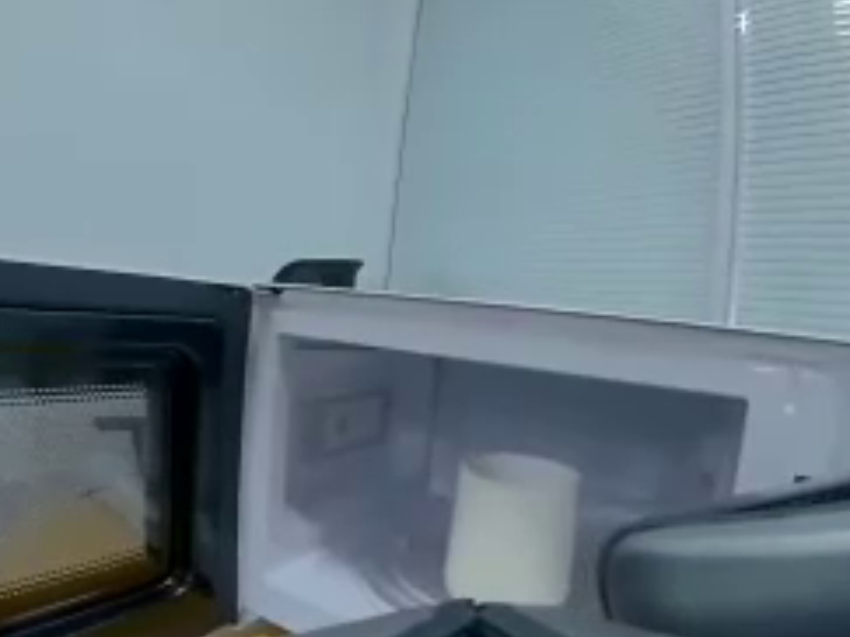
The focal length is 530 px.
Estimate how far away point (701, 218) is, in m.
1.017
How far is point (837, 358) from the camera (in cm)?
21.1
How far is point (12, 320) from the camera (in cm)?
20.3
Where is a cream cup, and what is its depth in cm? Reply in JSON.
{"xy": [515, 523], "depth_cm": 32.1}
